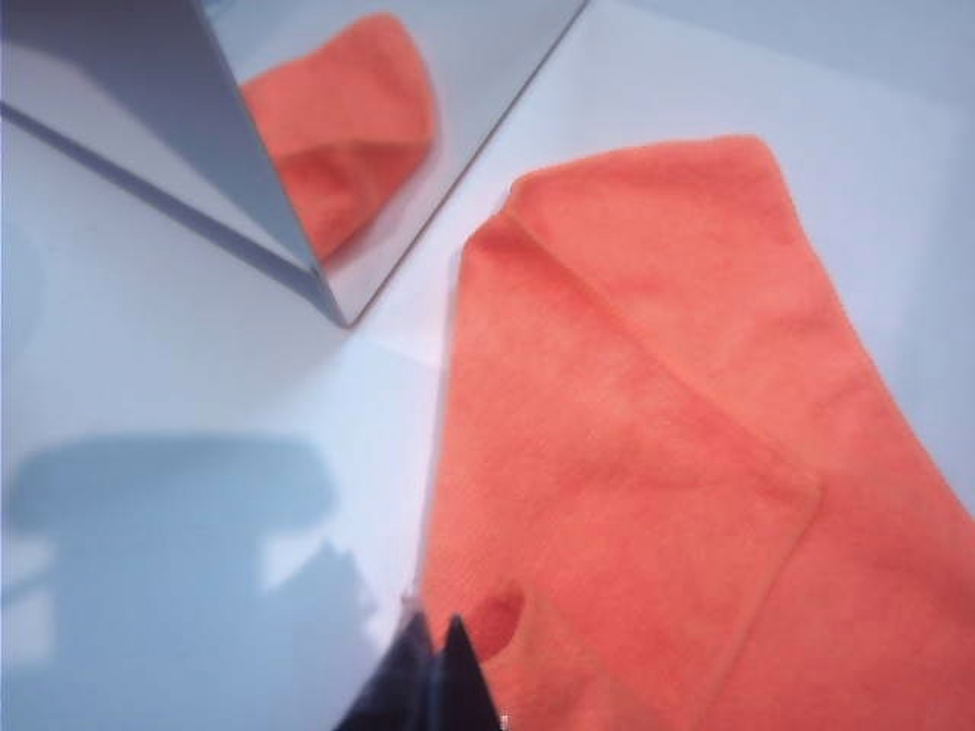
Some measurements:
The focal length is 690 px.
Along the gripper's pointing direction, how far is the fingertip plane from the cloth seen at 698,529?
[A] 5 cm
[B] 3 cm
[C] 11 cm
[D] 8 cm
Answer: C
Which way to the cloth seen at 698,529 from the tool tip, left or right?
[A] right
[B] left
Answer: A
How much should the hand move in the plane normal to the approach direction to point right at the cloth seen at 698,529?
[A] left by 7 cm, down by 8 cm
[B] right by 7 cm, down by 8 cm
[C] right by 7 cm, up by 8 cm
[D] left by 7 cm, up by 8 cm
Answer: B
